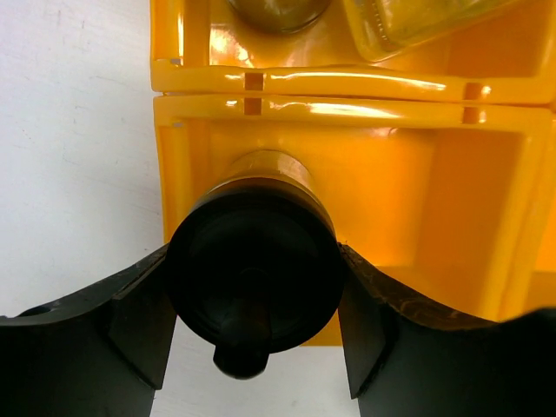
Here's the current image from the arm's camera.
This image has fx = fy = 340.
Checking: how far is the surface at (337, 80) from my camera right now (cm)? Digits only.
13.2

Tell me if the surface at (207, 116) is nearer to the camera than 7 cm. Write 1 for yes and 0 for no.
0

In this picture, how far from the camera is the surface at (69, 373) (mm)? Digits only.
64

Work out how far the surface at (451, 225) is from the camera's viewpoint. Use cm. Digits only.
19.3

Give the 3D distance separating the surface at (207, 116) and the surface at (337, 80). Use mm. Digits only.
55

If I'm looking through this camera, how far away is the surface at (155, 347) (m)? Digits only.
0.108

